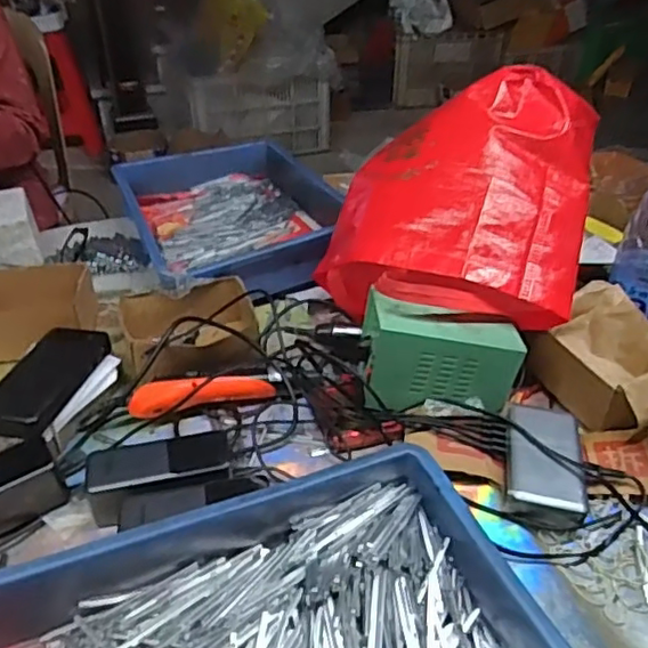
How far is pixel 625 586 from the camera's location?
57.4cm

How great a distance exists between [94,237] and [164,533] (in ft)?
2.041

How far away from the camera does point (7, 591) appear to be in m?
0.517

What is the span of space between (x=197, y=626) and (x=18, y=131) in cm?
95.0

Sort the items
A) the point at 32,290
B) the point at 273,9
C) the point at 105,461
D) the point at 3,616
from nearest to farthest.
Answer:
1. the point at 3,616
2. the point at 105,461
3. the point at 32,290
4. the point at 273,9

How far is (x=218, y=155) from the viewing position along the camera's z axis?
1.197 meters

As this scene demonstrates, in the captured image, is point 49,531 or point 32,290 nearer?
point 49,531

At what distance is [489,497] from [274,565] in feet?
0.731

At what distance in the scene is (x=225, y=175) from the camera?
1.203 meters

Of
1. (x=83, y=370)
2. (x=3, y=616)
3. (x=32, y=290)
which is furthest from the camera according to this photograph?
(x=32, y=290)

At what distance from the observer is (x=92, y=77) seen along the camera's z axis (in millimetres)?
2602

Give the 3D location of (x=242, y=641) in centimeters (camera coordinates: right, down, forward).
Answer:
(-5.9, 22.9, 49.0)

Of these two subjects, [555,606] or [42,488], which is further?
[42,488]

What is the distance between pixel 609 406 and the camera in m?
0.686

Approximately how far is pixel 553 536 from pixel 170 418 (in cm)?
40.7

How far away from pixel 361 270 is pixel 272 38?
6.047ft

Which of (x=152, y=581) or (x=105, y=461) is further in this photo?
(x=105, y=461)

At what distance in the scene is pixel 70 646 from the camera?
523 millimetres

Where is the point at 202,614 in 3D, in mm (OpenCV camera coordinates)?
(-92, 220, 517)

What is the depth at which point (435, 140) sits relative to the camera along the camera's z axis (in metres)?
0.781

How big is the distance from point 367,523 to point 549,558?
0.569ft

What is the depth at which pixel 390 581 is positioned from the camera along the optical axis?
525 mm

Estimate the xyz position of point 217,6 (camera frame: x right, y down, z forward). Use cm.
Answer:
(-34.2, -102.3, 221.8)
